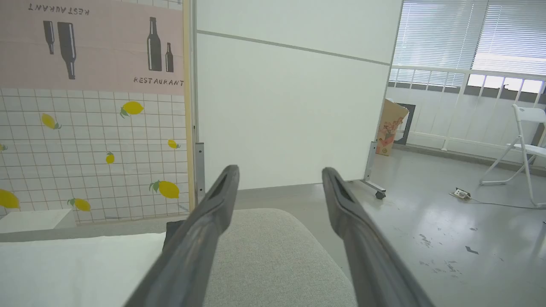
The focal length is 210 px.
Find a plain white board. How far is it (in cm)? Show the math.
Position in the image: (291, 100)
Edge pixels: (272, 185), (293, 49)
Span in pixels = √((293 - 272)² + (185 - 49)²) = 138 px
Actual span ≈ 78.0 cm
Depth = focal length × actual span / span in pixels = 210 × 78.0 / 138 = 118.7 cm
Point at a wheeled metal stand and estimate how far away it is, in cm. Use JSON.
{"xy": [380, 194], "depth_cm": 138.9}
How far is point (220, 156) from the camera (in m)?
1.13
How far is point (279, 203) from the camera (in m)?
1.29
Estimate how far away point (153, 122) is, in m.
0.83
